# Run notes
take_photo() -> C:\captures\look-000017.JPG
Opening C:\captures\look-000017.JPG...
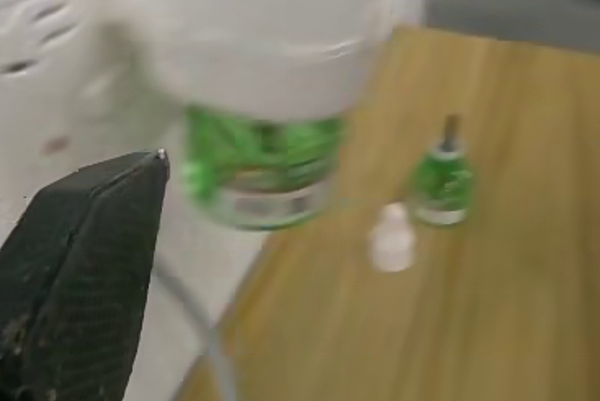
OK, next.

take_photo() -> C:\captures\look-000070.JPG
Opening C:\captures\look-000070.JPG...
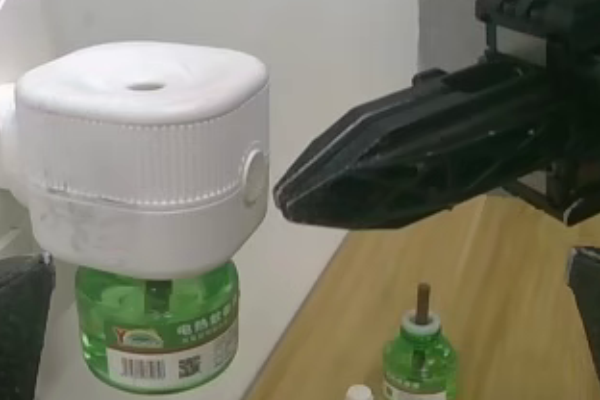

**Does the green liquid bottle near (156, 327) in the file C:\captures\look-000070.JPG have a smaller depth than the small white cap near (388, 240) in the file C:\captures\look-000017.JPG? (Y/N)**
Y

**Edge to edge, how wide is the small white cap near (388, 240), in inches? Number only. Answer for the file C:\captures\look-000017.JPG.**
1.1

